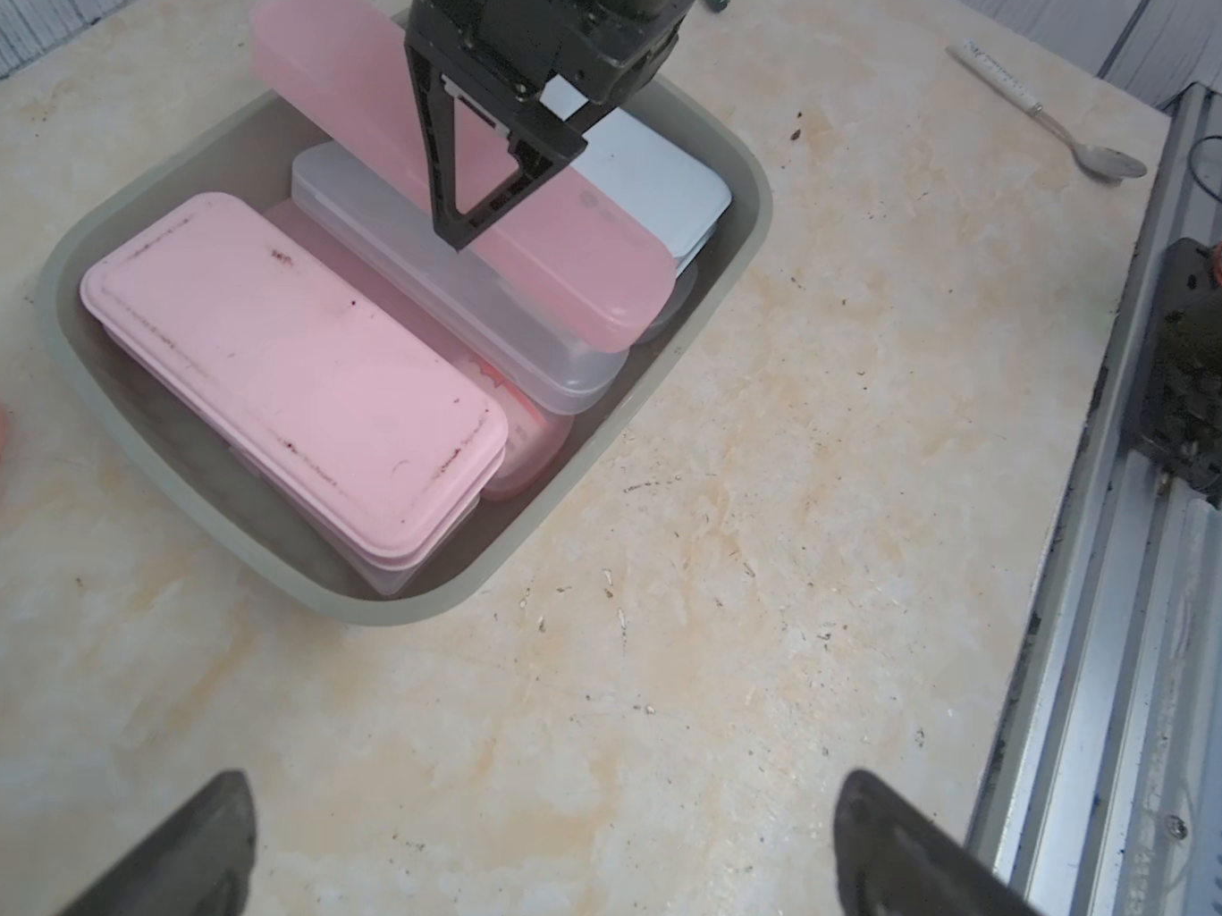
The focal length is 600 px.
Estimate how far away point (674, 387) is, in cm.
35.9
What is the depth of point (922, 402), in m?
0.378
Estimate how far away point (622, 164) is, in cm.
35.1
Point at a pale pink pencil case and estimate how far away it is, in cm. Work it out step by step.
Position in the image: (348, 414)
Opposite edges: (231, 445), (360, 294)
Span in the image = √((360 - 231)² + (445 - 294)²) = 199 px
Actual span ≈ 8.9 cm
Depth = focal length × actual span / span in the image = 600 × 8.9 / 199 = 26.8 cm
